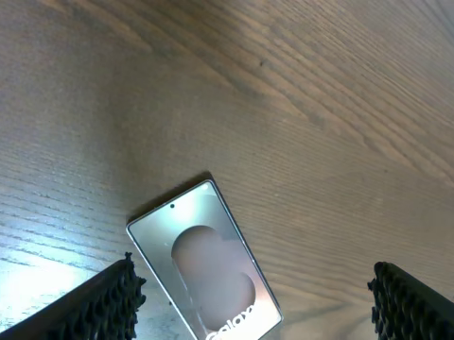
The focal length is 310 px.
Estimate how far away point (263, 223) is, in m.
0.300
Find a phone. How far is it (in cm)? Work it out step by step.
Location: (187, 237)
Edge pixels: (167, 296), (249, 249)
Size in pixels = sqrt((249 - 167)^2 + (296 - 249)^2) = 95 px
True size: about 8.1 cm
Depth = focal length * true size / size in pixels = 310 * 8.1 / 95 = 26.4 cm
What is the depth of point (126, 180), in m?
0.241
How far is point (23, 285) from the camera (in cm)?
21.2
